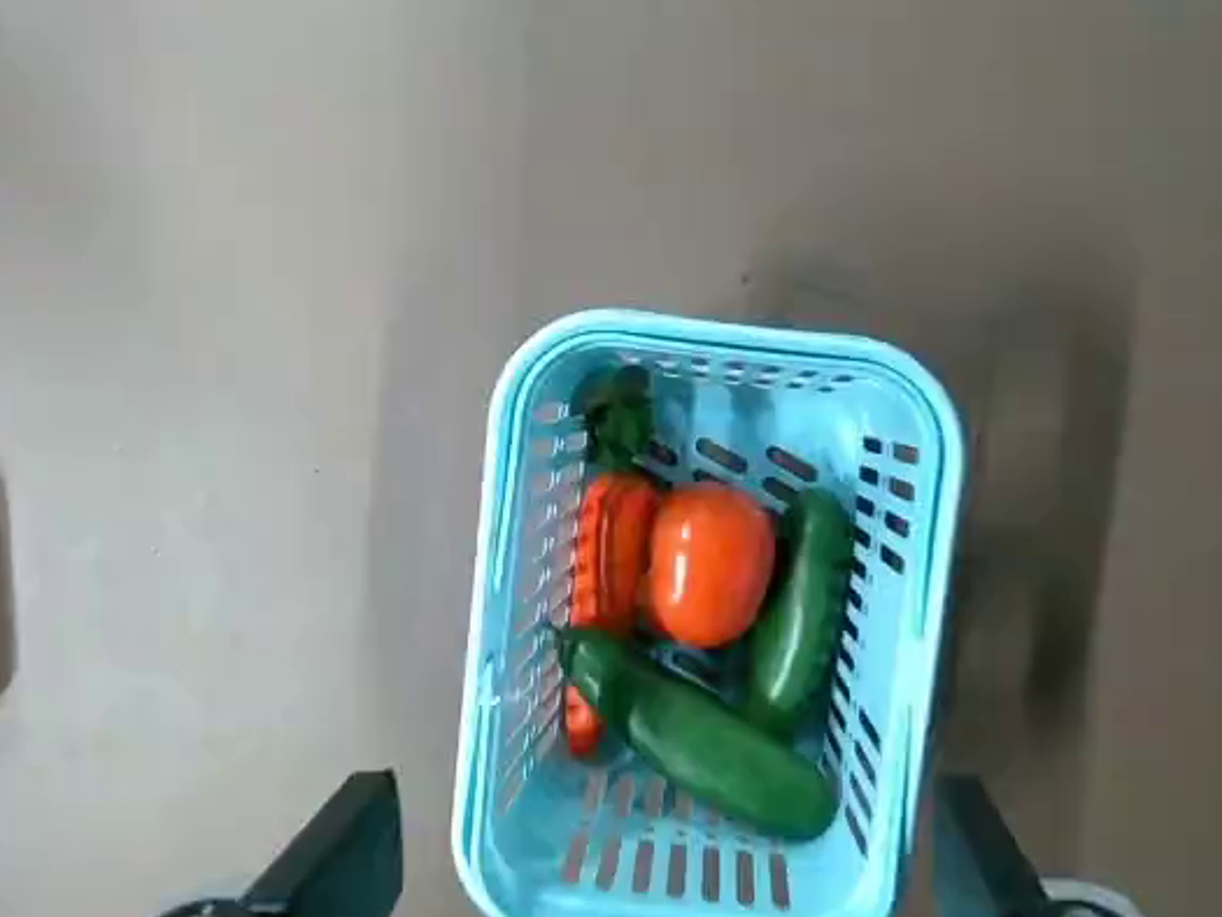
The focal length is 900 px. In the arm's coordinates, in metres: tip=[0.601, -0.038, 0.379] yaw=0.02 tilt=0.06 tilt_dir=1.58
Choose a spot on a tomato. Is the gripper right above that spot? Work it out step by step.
Tomato: pixel (713, 562)
Where the gripper would land: (707, 540)
Gap right in the picture ≈ 0.003 m
Gap up in the picture ≈ -0.010 m
Picture right, in the arm's axes = (cos(yaw), sin(yaw)) = (cos(0.02), sin(0.02)) = (1.000, 0.020)
Picture up, in the arm's axes = (-sin(yaw), cos(yaw)) = (-0.020, 1.000)
Move = gap right × picture right + gap up × picture up = 0.003 × (1.000, 0.020) + (-0.010) × (-0.020, 1.000) = (0.003, -0.010) m
Goal = tip + move = (0.601, -0.038) + (0.003, -0.010) = (0.604, -0.048) m
Length of the move = √(0.003² + (-0.010)²) = 0.010 m
Lined up (within 0.02 m)? 0.010 < 0.02, so yes
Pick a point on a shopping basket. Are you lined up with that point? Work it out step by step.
Shopping basket: pixel (906, 601)
Where the gripper would land: (707, 540)
Gap right in the picture ≈ 0.089 m
Gap up in the picture ≈ -0.019 m
Picture right, in the arm's axes = (cos(yaw), sin(yaw)) = (cos(0.02), sin(0.02)) = (1.000, 0.020)
Picture up, in the arm's axes = (-sin(yaw), cos(yaw)) = (-0.020, 1.000)
Move = gap right × picture right + gap up × picture up = 0.089 × (1.000, 0.020) + (-0.019) × (-0.020, 1.000) = (0.089, -0.017) m
Goal = tip + move = (0.601, -0.038) + (0.089, -0.017) = (0.690, -0.055) m
Length of the move = √(0.089² + (-0.017)²) = 0.091 m
Lined up (within 0.02 m)? 0.091 ≥ 0.02, so no
